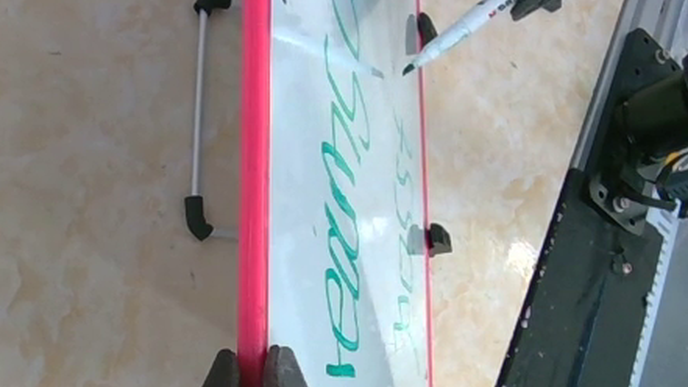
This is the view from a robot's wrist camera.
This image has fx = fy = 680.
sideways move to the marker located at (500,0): 4 inches right
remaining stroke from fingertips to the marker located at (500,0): 8 inches
